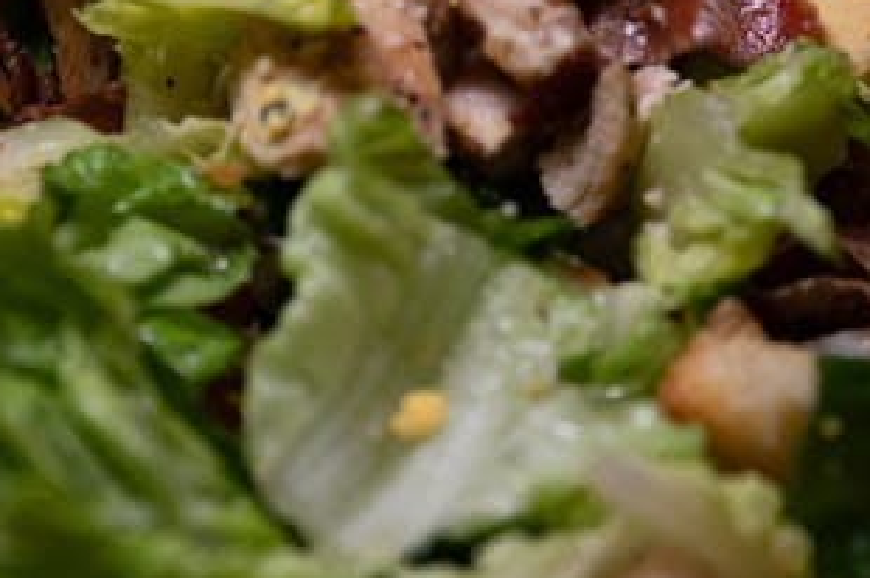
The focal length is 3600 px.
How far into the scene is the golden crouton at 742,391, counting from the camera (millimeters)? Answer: About 421 mm.
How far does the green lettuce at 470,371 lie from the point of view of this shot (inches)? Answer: It's roughly 16.8 in from the lens.
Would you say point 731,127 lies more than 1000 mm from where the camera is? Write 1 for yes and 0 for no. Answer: 0
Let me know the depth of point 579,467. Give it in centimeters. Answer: About 41.3 cm.
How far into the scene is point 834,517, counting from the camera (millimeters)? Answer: Approximately 410 mm.
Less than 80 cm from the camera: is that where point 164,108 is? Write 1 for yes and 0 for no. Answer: 1
